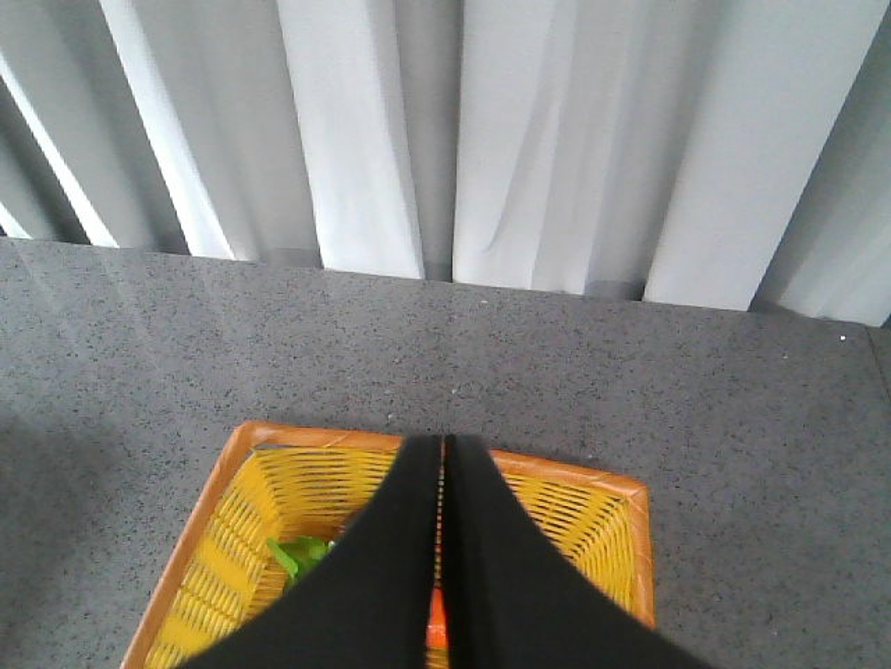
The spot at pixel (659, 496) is 0.000 m above the tabletop.
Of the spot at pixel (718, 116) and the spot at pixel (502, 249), the spot at pixel (718, 116) is higher.
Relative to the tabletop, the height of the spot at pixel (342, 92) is 0.201 m.
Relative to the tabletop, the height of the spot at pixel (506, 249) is 0.056 m.
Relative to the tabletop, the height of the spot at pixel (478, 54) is 0.242 m.
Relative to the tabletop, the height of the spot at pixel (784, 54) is 0.256 m.
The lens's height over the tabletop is 0.486 m.
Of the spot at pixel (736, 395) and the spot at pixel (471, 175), the spot at pixel (736, 395) is lower.
